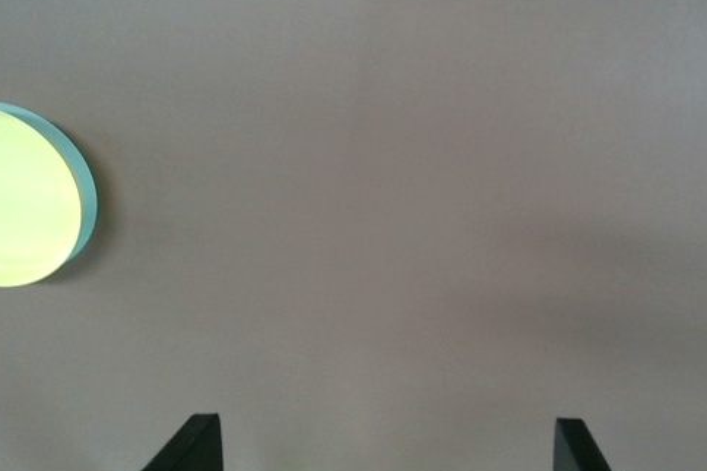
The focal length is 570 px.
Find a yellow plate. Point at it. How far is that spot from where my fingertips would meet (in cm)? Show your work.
Where the fingertips would meet: at (394, 432), depth ≈ 16.4 cm
Yellow plate: at (12, 195), depth ≈ 56.6 cm
Forward = object depth − fingertip depth = 56.6 − 16.4 = 40.2 cm
Right of the fingertips ≈ -41.3 cm
Down from the fingertips ≈ -9.1 cm
Straight-line distance = √(forward² + right² + down²) = √(40.2² + (-41.3)² + (-9.1)²) = 58.3 cm
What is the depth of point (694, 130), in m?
0.59
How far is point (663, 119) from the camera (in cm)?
58.5
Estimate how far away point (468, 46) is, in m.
0.56
